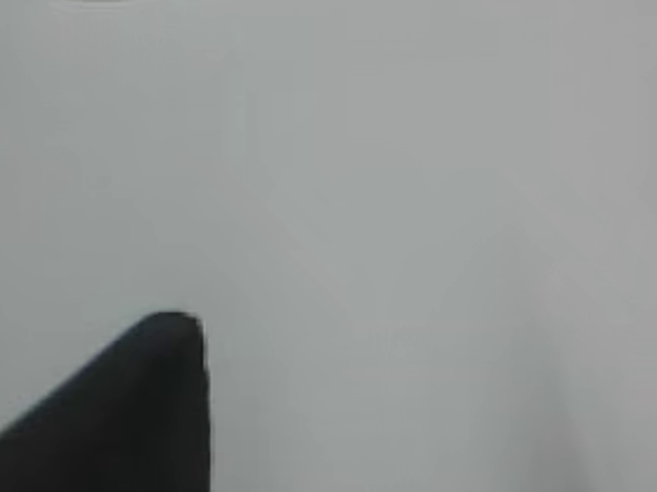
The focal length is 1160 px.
Need depth of pixel (551, 34) from the camera. (in mm)

roughly 275 mm

Need depth of pixel (599, 303) from the camera. (in mm)

roughly 228 mm

Need depth of pixel (518, 1) from the camera. (in mm)

roughly 282 mm

Need depth of pixel (433, 431) from the camera. (in mm)

roughly 216 mm

Need depth of pixel (426, 136) from the camera. (in mm)

roughly 258 mm

Need depth of pixel (395, 8) from the camera. (in mm)

roughly 284 mm

Estimate how far from the lens pixel (603, 173) is. (in mm)

roughly 248 mm

